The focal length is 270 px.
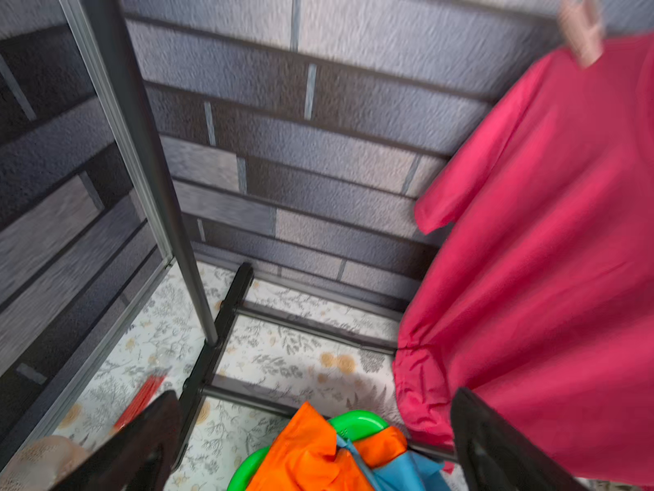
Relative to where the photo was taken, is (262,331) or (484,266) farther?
(262,331)

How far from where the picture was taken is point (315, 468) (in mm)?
394

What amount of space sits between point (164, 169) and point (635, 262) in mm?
436

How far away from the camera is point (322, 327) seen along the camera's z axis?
0.632 m

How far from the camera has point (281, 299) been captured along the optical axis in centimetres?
65.9

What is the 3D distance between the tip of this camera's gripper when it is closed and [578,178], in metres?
0.330

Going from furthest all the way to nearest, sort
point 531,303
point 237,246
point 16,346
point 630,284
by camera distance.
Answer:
point 237,246 → point 16,346 → point 531,303 → point 630,284

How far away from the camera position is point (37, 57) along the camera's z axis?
334 mm

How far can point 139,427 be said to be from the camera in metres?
0.077

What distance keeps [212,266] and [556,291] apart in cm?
65.1

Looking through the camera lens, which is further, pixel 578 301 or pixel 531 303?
pixel 531 303

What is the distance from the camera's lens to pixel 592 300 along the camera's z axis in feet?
0.975

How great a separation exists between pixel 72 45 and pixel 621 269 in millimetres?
707

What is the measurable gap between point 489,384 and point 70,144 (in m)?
0.714

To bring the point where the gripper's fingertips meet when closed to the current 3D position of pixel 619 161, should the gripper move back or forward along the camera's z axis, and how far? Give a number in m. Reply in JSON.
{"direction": "forward", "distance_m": 0.159}

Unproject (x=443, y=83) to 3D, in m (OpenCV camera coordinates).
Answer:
(0.153, -0.201, 0.375)

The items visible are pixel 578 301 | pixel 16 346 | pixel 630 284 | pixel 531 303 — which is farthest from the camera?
pixel 16 346

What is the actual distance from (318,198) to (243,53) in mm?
248

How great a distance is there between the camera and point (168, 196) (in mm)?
272

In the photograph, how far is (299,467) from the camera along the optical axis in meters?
0.381

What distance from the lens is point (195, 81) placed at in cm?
42.2

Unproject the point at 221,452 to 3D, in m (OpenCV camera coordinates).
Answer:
(-0.180, 0.327, 0.458)

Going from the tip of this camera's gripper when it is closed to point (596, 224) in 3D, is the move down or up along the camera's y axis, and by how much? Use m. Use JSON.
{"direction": "up", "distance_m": 0.069}

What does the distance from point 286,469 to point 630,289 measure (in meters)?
0.422

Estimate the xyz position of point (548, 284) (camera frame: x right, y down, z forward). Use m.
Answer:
(0.247, 0.041, 0.325)

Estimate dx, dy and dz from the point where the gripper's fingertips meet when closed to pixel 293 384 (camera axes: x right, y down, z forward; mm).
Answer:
(-63, 208, 451)

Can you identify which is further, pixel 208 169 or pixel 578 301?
pixel 208 169
